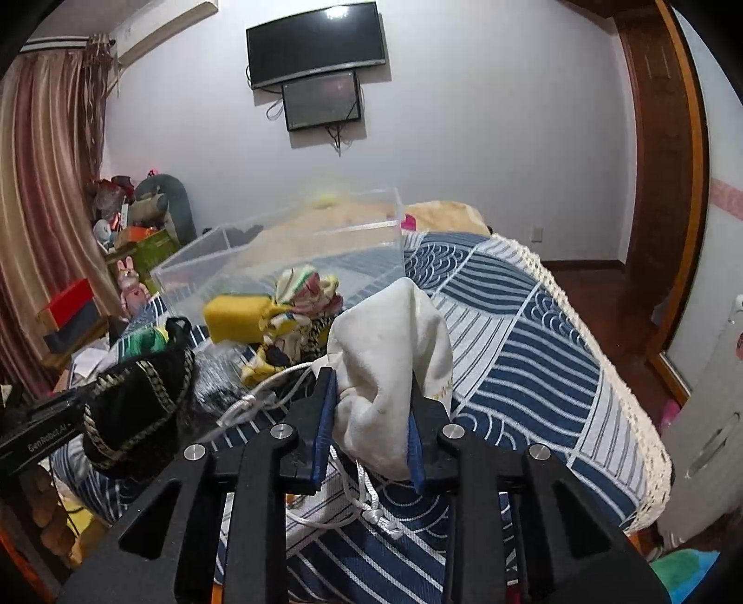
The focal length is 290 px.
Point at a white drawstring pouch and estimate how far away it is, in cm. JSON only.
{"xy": [390, 344], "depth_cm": 10.1}
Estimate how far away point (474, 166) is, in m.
1.369
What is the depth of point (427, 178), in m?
1.433
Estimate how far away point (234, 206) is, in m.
1.542
